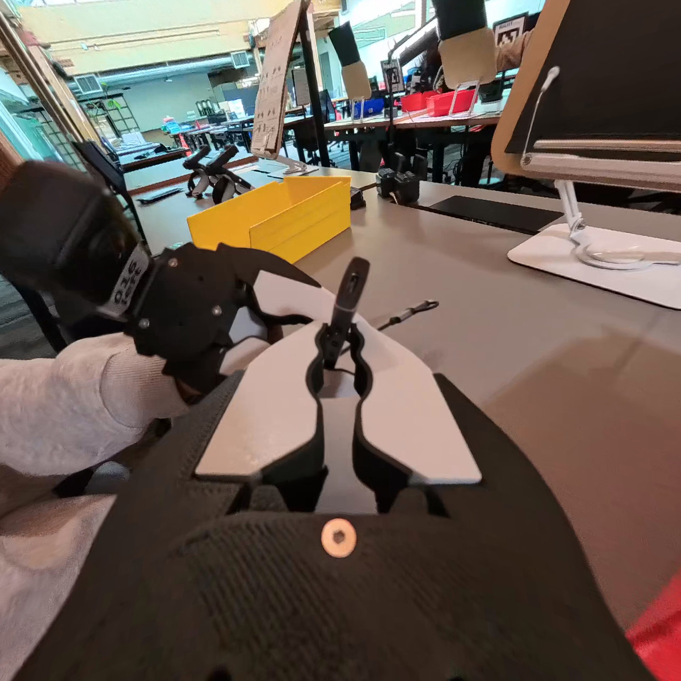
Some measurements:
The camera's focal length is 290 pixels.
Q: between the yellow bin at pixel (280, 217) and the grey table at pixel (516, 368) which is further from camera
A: the yellow bin
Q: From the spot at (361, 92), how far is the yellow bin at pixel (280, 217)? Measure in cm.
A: 263.1 cm
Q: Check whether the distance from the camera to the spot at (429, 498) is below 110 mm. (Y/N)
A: Y
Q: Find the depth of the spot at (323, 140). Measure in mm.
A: 1570 mm
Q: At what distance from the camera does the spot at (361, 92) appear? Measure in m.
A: 2.361 m
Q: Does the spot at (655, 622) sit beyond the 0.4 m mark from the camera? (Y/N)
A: N
